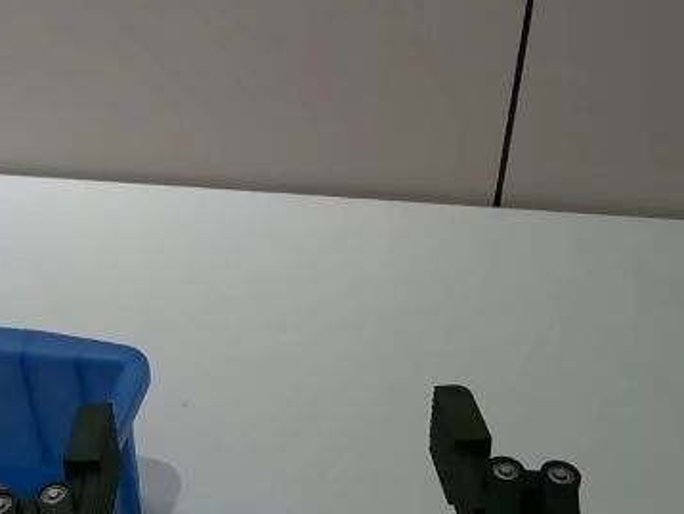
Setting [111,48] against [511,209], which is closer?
[111,48]

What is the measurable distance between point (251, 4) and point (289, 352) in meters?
0.23

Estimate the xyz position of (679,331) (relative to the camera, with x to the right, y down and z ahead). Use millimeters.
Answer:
(183, 40, 437)

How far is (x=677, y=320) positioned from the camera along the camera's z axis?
444 mm

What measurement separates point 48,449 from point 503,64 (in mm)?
351

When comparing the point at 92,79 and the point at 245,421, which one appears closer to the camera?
the point at 245,421

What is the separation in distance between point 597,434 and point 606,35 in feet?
0.80

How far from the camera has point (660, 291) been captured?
465 millimetres

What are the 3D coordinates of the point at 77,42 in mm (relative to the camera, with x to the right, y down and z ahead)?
(-181, -147, 493)

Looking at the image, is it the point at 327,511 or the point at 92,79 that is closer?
the point at 327,511

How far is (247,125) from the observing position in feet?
1.71

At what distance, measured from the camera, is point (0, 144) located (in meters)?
0.54

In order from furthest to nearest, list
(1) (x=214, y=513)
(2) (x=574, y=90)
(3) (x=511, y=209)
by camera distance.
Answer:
(3) (x=511, y=209) → (2) (x=574, y=90) → (1) (x=214, y=513)

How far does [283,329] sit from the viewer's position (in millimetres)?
418

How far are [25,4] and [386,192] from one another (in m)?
0.28

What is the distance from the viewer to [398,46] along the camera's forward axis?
0.48 meters

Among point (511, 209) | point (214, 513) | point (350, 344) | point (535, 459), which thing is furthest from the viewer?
point (511, 209)

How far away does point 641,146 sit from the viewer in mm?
512

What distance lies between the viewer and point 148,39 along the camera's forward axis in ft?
1.61

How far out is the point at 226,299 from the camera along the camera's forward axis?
0.44 metres

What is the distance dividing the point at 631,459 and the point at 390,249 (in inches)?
7.39

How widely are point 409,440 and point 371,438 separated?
1.8 cm

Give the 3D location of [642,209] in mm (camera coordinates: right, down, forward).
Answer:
(203, -33, 538)
